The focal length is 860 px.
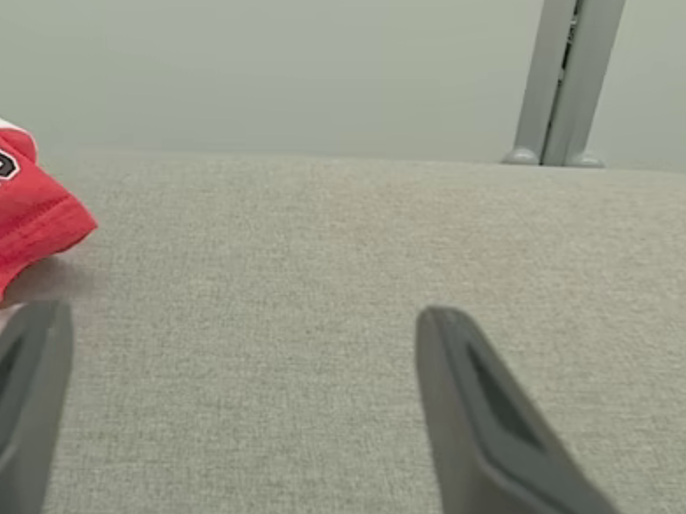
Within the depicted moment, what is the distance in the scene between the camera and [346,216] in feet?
1.476

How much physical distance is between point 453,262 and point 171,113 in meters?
0.525

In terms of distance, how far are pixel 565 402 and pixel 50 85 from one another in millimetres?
669

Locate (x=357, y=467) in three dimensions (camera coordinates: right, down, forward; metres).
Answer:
(0.004, 0.071, 0.290)

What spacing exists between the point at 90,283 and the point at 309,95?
536 millimetres

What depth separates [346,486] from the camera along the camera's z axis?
0.281 meters

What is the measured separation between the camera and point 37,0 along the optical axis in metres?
0.794

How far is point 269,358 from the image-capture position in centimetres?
33.3

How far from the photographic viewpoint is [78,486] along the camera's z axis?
0.267 metres

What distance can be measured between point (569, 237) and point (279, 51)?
470 mm

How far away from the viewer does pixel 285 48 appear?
0.842m

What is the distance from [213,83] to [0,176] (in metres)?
0.554

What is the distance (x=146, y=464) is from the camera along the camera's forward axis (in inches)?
10.99

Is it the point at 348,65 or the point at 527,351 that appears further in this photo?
the point at 348,65

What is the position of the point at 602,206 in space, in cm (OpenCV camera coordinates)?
(14.0, -2.7, 49.7)

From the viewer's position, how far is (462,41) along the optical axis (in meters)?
0.856

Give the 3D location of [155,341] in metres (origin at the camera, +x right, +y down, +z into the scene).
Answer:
(-0.075, 0.034, 0.334)

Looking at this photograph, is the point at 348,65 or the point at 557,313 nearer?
the point at 557,313

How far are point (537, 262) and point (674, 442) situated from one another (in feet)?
0.405

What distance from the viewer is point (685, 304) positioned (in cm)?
39.8
